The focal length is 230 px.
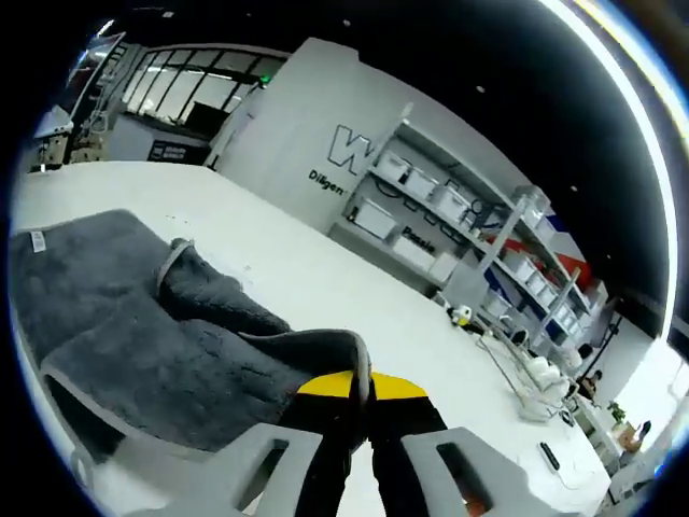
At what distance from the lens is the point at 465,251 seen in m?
2.647

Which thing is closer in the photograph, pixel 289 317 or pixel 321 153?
pixel 289 317

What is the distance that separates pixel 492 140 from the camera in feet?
7.295

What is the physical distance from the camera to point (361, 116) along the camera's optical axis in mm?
2260

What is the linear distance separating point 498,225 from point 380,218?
5.544 ft

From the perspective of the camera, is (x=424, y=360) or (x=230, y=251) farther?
(x=424, y=360)

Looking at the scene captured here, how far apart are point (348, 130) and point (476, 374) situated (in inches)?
103.72

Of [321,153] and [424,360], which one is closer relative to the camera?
[424,360]

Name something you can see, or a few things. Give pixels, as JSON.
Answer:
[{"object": "rumpled ridge", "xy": [188, 282]}, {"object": "towel", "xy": [129, 345]}, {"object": "small white label", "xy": [40, 241]}]

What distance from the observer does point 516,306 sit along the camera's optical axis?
291.5 centimetres

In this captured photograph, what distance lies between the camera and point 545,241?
200.9 centimetres

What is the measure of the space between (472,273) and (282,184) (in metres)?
2.276

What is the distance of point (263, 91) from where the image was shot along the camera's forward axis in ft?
6.589

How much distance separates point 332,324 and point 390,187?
2.355m

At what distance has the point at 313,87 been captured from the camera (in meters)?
2.072

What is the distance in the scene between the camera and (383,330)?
521mm

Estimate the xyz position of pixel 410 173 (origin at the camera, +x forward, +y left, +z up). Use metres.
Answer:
(2.056, -0.533, 0.920)

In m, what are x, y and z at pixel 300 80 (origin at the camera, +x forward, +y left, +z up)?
(2.006, 0.672, 2.280)
